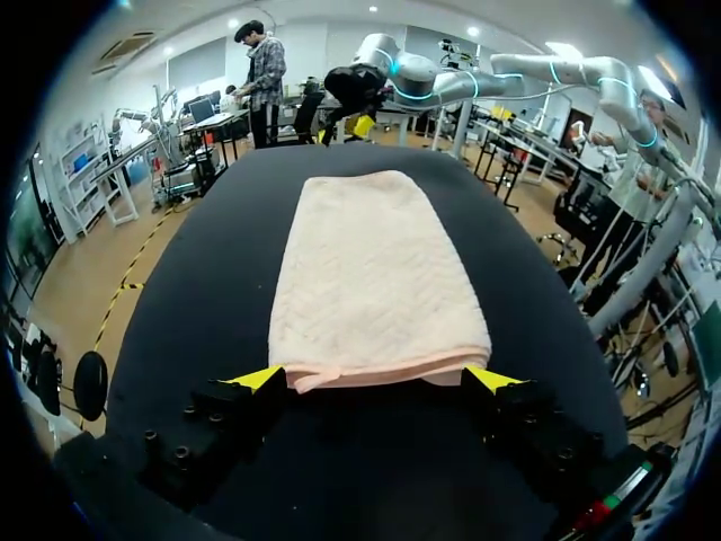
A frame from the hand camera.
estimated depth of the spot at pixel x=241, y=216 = 345 millimeters
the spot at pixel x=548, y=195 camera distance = 2617 millimeters
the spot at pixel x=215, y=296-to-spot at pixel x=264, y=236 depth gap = 80 millimeters
